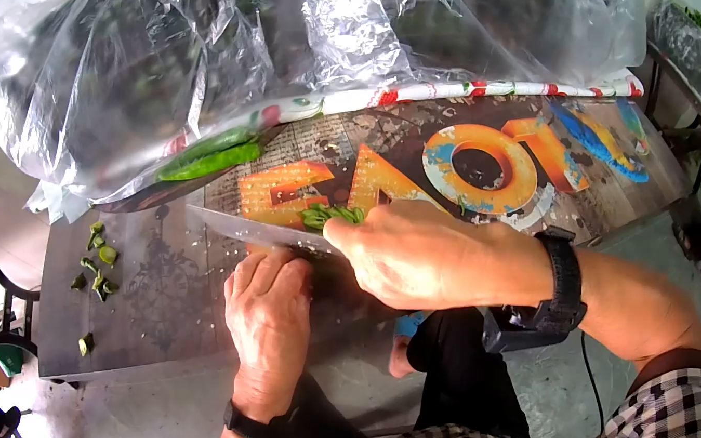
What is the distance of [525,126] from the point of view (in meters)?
0.41

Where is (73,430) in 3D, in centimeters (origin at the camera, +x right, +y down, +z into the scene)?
(-121.7, 88.7, 74.9)

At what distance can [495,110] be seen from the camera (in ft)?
1.40

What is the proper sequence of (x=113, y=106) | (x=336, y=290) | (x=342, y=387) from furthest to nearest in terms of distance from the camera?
(x=342, y=387) → (x=113, y=106) → (x=336, y=290)

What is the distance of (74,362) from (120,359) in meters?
0.09

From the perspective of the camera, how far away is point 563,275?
0.15 m

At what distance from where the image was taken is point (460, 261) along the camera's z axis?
17.5 cm

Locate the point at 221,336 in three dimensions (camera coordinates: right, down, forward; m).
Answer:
(-0.129, 0.116, 0.285)

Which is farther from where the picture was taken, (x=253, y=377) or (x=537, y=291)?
(x=253, y=377)

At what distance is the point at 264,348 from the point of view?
0.767ft

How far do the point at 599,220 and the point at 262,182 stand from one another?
1.445 feet

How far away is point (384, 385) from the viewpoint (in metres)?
0.89

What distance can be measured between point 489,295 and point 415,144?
265 mm

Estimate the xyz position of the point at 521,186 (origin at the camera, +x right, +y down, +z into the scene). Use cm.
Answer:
(21.2, -4.4, 35.5)

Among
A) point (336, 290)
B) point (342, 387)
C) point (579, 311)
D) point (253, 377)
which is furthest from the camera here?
point (342, 387)

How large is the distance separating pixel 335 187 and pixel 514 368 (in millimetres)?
930

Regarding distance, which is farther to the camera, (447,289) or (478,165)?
(478,165)

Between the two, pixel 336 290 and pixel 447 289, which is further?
pixel 336 290

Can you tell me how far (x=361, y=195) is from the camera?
0.36 metres

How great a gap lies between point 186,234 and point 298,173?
154mm

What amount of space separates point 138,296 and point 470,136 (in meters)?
0.46

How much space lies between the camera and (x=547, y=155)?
1.242 feet

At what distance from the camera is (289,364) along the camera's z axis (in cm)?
23.8
